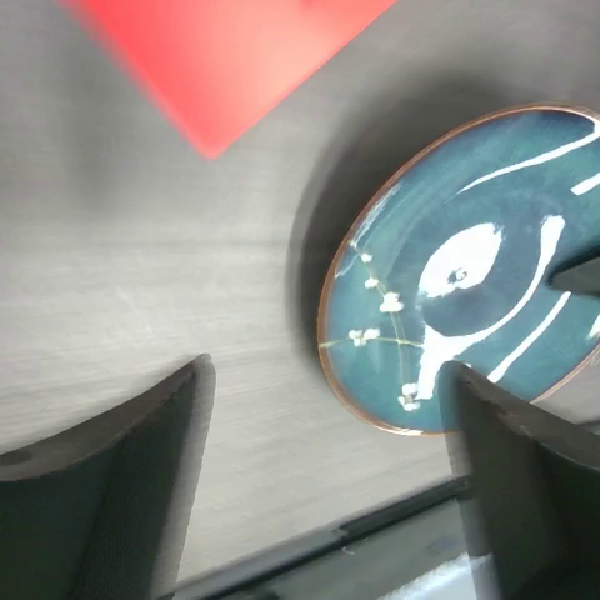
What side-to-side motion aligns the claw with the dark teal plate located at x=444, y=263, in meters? 0.065 meters right
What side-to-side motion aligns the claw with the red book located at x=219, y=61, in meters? 0.044 meters left
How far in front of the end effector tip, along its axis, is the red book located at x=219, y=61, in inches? 4.5 inches
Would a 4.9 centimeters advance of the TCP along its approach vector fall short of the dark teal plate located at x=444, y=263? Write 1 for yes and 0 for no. 1
